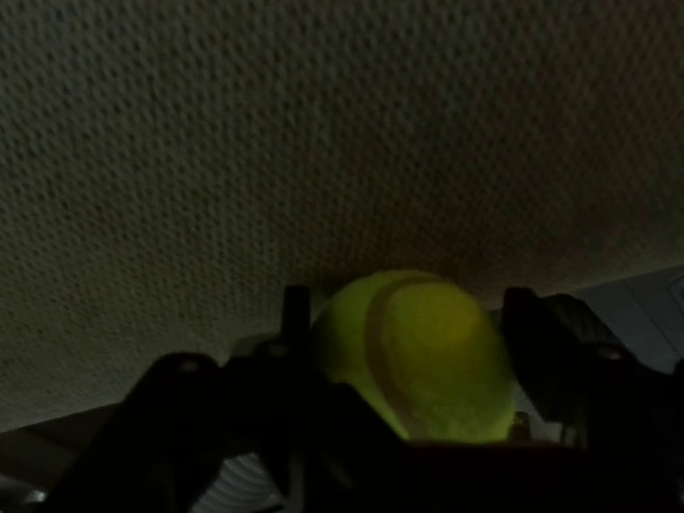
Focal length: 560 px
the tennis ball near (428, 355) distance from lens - 144 mm
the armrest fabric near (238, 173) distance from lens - 136 mm
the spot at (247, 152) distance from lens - 133 mm
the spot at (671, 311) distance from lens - 434 mm
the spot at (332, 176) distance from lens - 140 mm
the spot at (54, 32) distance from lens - 115 mm
